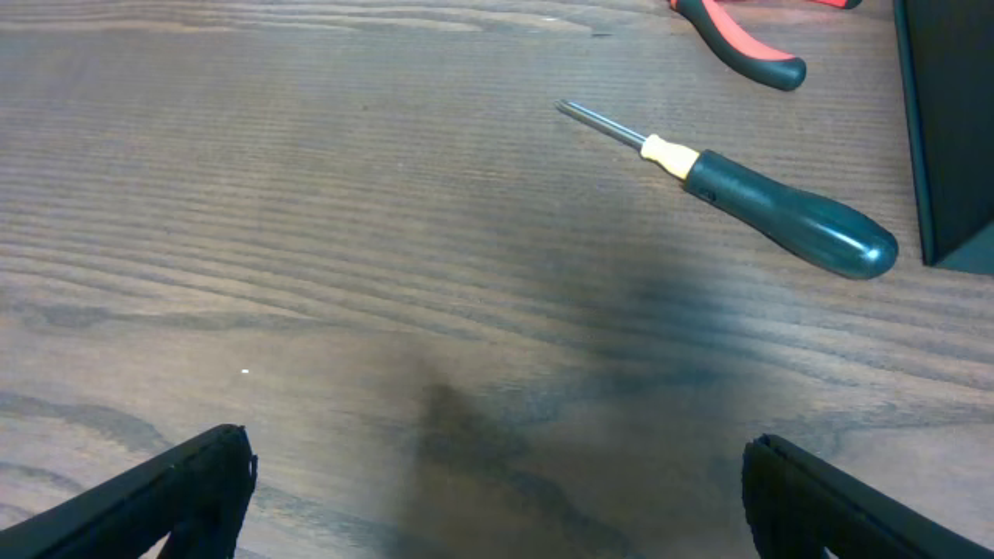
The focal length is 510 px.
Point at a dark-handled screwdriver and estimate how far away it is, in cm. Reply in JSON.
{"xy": [813, 224], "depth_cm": 18.0}
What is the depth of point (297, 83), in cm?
27.9
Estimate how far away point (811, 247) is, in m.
0.182
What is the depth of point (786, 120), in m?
0.222
